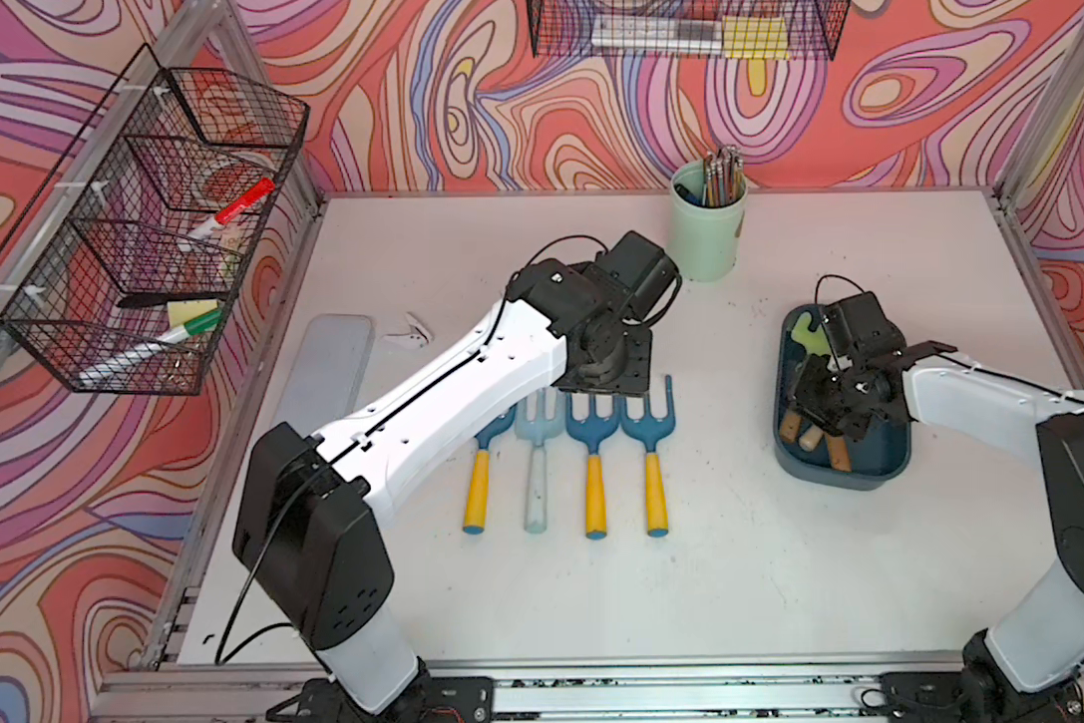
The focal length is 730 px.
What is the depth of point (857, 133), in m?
1.183
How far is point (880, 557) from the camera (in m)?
0.869
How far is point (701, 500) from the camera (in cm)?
90.6
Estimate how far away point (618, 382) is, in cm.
72.4
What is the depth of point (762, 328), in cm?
107.6
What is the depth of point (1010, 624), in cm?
62.8
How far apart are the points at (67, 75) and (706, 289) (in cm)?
81.2
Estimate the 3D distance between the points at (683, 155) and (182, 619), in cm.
92.5
